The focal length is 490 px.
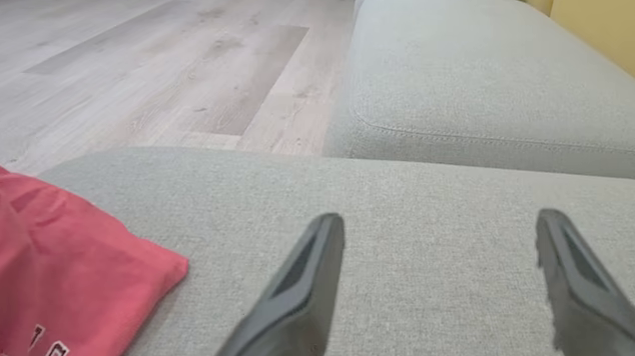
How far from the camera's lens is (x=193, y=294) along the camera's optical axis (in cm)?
29.6

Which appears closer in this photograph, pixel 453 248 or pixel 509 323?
pixel 509 323

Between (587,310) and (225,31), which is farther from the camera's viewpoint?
(225,31)

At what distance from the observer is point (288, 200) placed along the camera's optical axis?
0.39 metres

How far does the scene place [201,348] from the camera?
261 mm

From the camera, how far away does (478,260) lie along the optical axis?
307 millimetres

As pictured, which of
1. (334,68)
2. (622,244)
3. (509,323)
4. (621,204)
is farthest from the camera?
(334,68)

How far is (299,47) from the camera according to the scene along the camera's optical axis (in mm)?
2111

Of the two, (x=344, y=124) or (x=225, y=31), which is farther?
(x=225, y=31)

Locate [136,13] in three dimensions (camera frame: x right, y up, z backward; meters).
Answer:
(-0.778, 0.729, -2.396)

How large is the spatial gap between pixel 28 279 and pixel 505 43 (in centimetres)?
86.4

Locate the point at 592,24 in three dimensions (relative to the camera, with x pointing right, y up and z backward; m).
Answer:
(0.690, 0.398, -1.129)

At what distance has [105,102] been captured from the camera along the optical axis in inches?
59.21

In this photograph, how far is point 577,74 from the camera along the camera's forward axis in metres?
0.75

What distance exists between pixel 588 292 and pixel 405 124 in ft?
1.82

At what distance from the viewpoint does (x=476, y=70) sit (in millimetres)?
723

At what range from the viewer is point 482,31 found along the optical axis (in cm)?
95.7

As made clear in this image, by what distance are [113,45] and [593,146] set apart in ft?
5.93

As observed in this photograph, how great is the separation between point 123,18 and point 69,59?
0.60 meters

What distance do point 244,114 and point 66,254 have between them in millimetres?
1216

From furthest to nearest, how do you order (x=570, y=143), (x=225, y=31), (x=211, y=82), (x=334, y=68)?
(x=225, y=31)
(x=334, y=68)
(x=211, y=82)
(x=570, y=143)

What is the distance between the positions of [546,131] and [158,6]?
7.739 ft

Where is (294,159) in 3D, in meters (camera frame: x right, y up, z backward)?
(-0.019, 0.017, -0.472)
